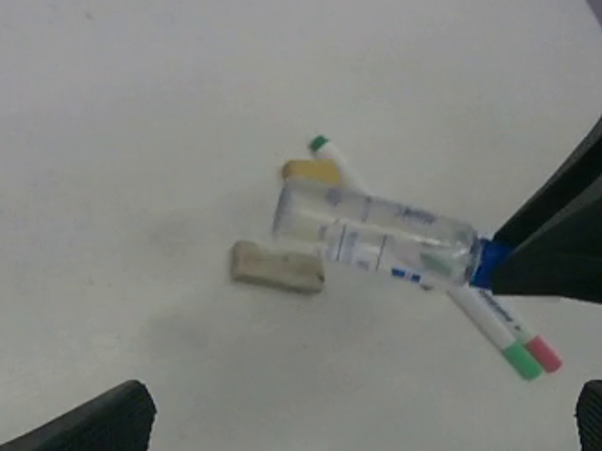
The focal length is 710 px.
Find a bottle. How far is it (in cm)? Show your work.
Location: (356, 230)
Edges: (278, 209), (493, 267)
Apparent size = √((493 - 278)² + (267 - 209)²) = 223 px
True size ≈ 9.4 cm
Distance from the camera = focal length × true size / apparent size = 710 × 9.4 / 223 = 29.9 cm
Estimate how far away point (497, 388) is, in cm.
48.0
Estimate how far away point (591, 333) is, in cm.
55.6
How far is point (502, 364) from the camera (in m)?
0.491
